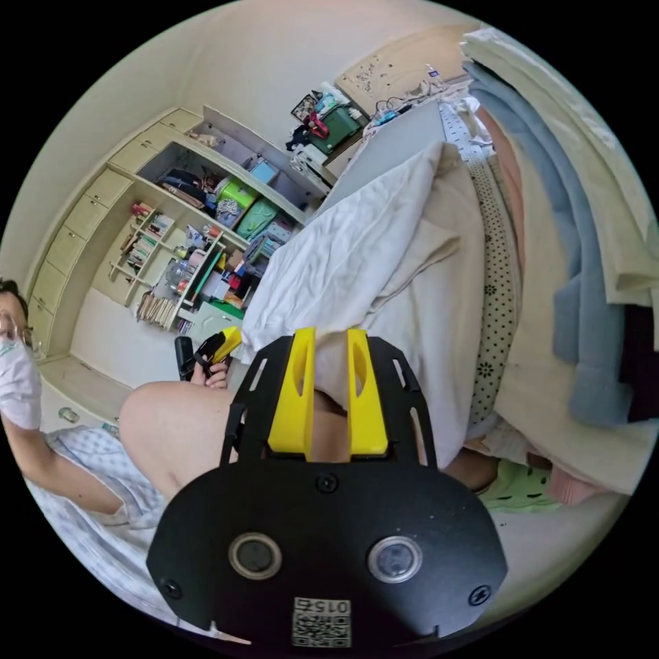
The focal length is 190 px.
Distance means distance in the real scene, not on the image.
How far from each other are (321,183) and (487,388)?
2.928 metres

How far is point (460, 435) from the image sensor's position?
0.159 m

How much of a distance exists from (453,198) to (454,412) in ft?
1.004

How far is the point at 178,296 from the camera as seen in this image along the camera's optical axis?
2.222m

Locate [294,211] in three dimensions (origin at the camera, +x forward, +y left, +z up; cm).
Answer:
(263.3, 60.1, 192.4)

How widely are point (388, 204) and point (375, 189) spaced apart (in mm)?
142

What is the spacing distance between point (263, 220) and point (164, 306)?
1.860 m

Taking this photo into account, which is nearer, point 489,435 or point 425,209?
point 489,435

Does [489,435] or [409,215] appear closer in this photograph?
[489,435]

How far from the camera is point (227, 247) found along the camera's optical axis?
2.449m

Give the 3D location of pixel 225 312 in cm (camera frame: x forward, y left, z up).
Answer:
(237.3, 144.2, 31.0)

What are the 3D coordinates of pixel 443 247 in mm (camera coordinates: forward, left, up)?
(223, -151, 120)

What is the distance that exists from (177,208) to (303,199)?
2.205 metres

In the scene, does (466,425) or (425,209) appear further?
(425,209)

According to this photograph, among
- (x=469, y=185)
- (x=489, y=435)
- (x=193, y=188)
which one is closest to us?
(x=489, y=435)

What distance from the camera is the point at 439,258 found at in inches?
8.86

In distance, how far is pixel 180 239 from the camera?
7.626 feet

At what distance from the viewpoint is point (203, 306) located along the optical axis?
2.181m

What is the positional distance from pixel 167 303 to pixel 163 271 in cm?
80.7

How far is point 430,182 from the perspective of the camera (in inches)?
10.41

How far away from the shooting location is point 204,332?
2.205 m

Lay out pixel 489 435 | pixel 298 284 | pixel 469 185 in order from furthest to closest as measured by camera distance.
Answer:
pixel 298 284 → pixel 469 185 → pixel 489 435

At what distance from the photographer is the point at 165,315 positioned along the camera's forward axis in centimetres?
187.1
